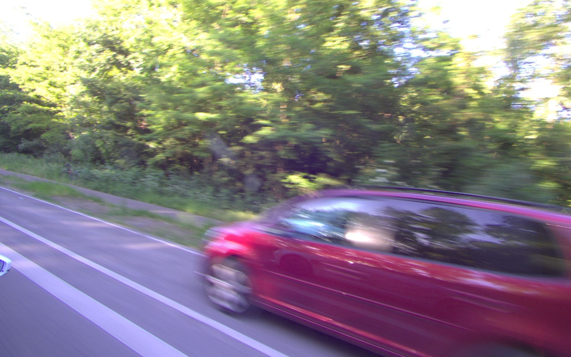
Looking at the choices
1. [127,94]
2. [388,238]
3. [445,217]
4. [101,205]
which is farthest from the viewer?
[127,94]

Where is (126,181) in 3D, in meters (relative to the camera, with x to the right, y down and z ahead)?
(-8.04, -0.26, 14.75)

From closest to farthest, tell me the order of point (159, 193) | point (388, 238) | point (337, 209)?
1. point (388, 238)
2. point (337, 209)
3. point (159, 193)

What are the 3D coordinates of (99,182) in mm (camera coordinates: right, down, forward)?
(-10480, -224, 16392)

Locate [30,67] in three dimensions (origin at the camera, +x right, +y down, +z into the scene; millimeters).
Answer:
(-23030, -10271, 26384)

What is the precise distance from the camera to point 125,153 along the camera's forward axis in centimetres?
1701

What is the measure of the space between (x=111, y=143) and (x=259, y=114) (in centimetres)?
1398

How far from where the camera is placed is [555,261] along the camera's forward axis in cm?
269

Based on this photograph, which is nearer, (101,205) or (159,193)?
(101,205)

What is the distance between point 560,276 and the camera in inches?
104

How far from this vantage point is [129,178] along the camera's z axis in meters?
14.9

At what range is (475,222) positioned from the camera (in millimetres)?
2383

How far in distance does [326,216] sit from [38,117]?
95.3 feet

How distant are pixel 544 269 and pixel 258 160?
11.0 m

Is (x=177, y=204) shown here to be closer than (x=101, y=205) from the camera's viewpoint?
No

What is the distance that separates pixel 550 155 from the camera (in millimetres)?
11985

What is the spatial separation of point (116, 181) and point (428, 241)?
16.7 metres

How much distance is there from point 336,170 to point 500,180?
19.5 feet

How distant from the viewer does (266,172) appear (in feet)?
43.0

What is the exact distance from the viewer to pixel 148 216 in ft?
31.8

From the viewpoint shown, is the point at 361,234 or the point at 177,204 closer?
the point at 361,234

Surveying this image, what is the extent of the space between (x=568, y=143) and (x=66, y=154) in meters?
32.3

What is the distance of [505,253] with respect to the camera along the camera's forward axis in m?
2.18
